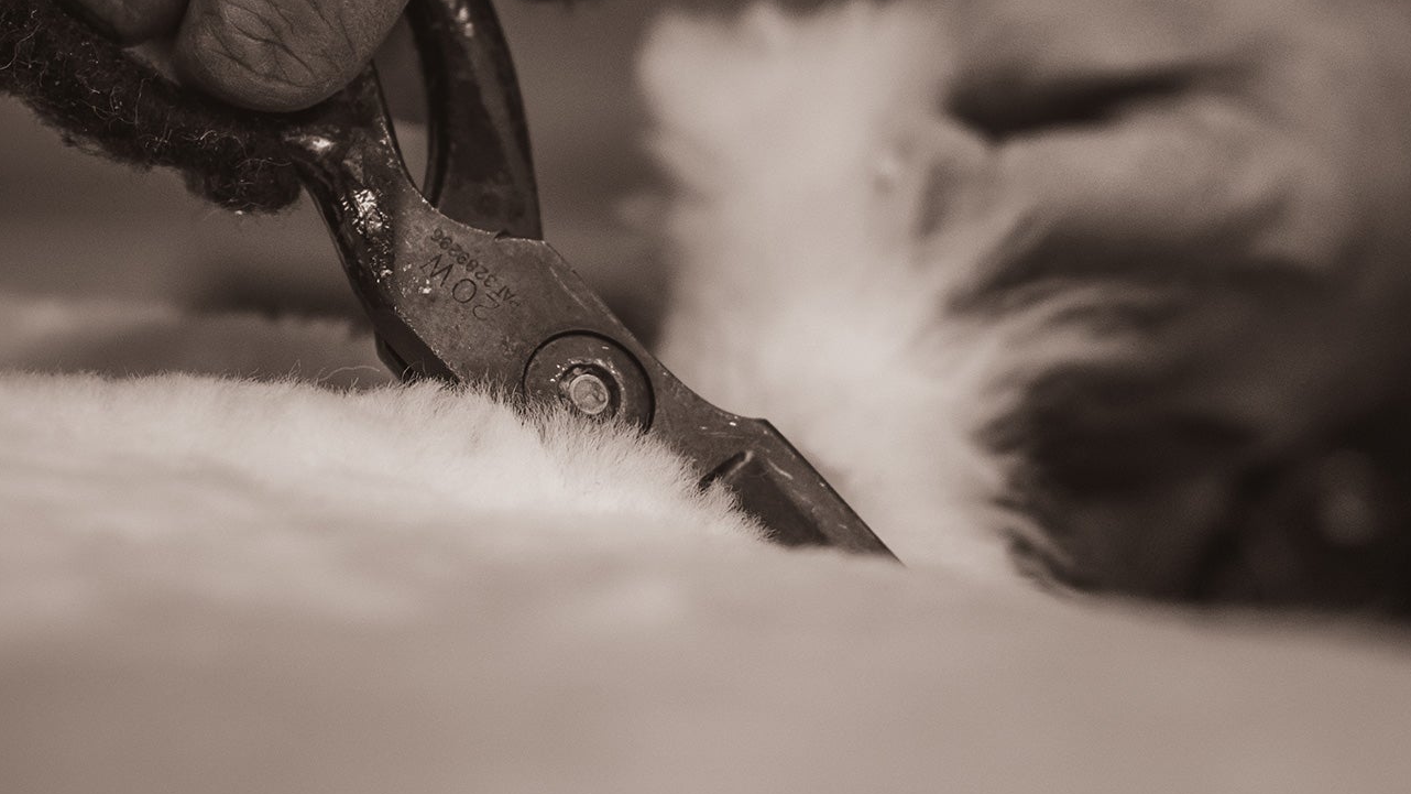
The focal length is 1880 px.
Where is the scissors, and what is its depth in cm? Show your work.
Location: (503, 269)
Edges: (351, 86), (859, 552)
Apparent span = √((859 − 351)² + (552 − 86)²) = 689 px
True span ≈ 10.0 cm
Depth = focal length × true span ÷ apparent span = 1880 × 10.0 ÷ 689 = 27.3 cm
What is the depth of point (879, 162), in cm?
32.8
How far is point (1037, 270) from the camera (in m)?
0.332
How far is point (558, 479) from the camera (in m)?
0.246
